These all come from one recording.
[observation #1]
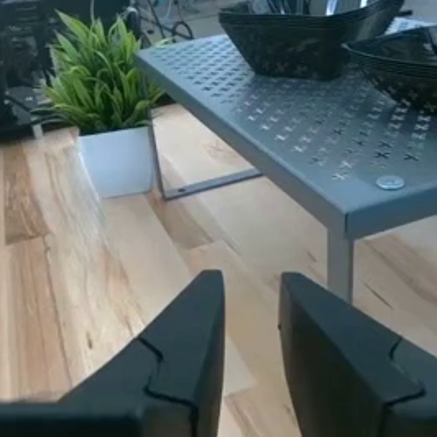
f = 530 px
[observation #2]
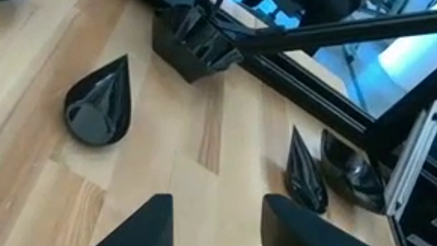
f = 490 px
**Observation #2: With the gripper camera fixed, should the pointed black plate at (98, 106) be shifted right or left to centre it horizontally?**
Right.

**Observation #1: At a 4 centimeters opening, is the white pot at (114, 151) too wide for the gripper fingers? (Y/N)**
Y.

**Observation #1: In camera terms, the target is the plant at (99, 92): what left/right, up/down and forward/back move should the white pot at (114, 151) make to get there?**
Left: 0.9 centimeters, up: 4.9 centimeters and back: 2.5 centimeters.

